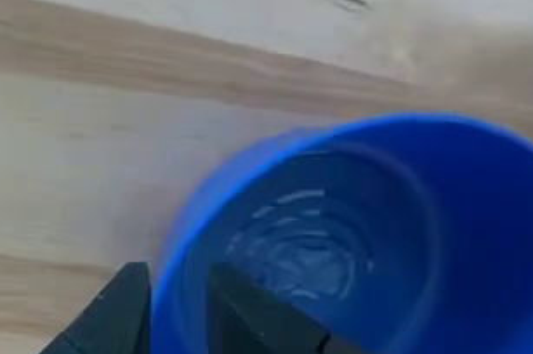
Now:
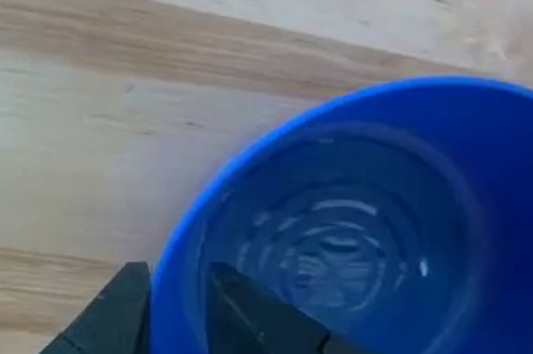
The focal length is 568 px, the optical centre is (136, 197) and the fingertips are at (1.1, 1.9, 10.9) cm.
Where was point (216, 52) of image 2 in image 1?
[142, 59]
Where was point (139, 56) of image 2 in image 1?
[68, 62]
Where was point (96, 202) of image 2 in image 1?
[31, 202]
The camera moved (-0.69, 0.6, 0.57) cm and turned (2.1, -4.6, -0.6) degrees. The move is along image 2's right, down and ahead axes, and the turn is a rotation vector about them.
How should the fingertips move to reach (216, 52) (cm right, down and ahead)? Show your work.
Match in image 1: (142, 59)
Lens distortion: small
Corrected for the turn = (142, 59) rotated by (-2.1, 4.6, 0.6) degrees = (189, 81)
Disparity in y = 81 - 52 = 29 px
Pixels from centre = 81 - 197 = -116 px
Depth = (focal length × move down - pixels from centre × move ahead) / disparity = (568 × 0.6 - (-116) × 0.57) / 29 = (340.8 - (-66.12)) / 29 = 406.92 / 29 = 14.0 cm
Right of the camera = (x - centre x) × depth / focal length = (216 - 136) × 14.0 / 568 = 2.0 cm
Down from the camera = (y - centre y) × depth / focal length = (52 - 197) × 14.0 / 568 = -3.6 cm
From the fingertips = (right, down, depth) - fingertips = (2.0, -3.6, 14.0) - (1.1, 1.9, 10.9) = (0.9, -5.5, 3.1) cm
Between the fingers? no
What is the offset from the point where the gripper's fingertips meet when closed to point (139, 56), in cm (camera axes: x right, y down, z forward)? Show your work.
Match in image 1: (68, 62)
Lens distortion: small
Corrected for the turn = (68, 62) rotated by (-2.1, 4.6, 0.6) degrees = (116, 84)
Disparity in y = 84 - 56 = 28 px
Pixels from centre = 84 - 197 = -113 px
Depth = (focal length × move down - pixels from centre × move ahead) / disparity = (568 × 0.6 - (-113) × 0.57) / 28 = (340.8 - (-64.41)) / 28 = 405.21 / 28 = 14.5 cm
Right of the camera = (x - centre x) × depth / focal length = (139 - 136) × 14.5 / 568 = 0.1 cm
Down from the camera = (y - centre y) × depth / focal length = (56 - 197) × 14.5 / 568 = -3.6 cm
From the fingertips = (right, down, depth) - fingertips = (0.1, -3.6, 14.5) - (1.1, 1.9, 10.9) = (-1.0, -5.5, 3.6) cm
Between the fingers? no
